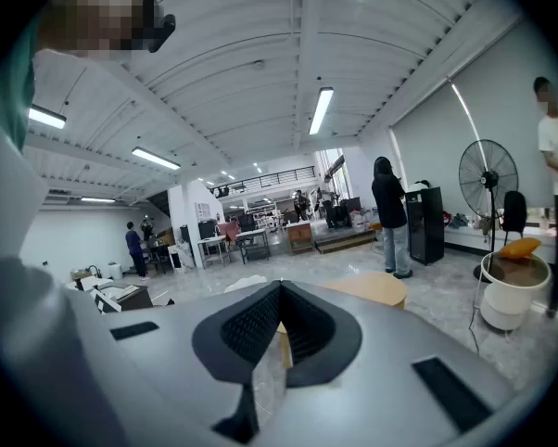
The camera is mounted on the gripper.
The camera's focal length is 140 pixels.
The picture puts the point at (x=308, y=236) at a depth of 360 cm.
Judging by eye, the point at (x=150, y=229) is 468 cm from the camera.
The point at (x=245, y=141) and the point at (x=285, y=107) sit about 138 cm from each other.
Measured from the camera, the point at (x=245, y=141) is 307 cm away.
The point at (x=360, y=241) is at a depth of 323 cm.
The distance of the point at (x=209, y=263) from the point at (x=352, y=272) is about 412 cm.
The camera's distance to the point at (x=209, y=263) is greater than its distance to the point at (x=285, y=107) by 216 cm.
